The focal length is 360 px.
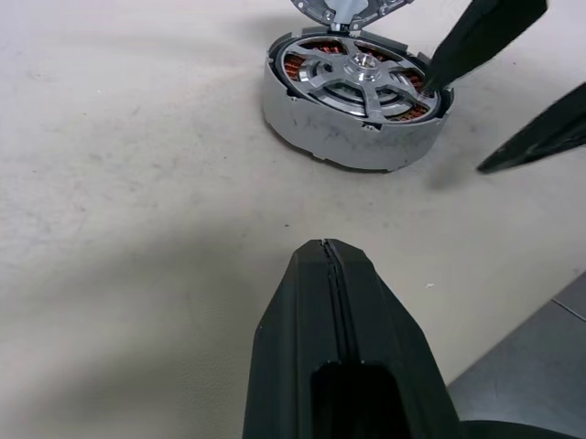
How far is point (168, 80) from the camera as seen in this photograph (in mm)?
181

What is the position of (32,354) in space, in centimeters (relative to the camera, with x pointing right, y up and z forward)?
(-6.8, -3.5, 9.3)

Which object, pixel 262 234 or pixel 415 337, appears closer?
pixel 415 337

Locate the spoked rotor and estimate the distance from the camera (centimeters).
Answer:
(353, 78), 16.0 centimeters

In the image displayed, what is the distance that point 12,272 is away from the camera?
0.107 meters

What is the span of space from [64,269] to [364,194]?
11.1cm

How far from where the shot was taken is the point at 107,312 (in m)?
0.103

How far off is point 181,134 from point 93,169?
3.9cm

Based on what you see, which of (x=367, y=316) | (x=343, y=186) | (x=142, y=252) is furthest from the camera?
(x=343, y=186)

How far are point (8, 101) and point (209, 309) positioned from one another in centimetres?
13.4

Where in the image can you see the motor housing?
(348, 143)

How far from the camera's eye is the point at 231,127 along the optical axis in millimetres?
165

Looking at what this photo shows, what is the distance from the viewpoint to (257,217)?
0.134 m

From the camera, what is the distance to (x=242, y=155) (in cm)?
15.5

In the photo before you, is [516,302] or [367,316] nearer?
[367,316]

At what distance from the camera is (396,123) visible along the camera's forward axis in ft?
0.482

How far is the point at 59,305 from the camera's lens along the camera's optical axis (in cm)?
10.2

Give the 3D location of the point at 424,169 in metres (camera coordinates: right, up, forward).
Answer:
(0.061, 0.024, 0.167)

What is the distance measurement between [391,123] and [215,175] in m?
0.074
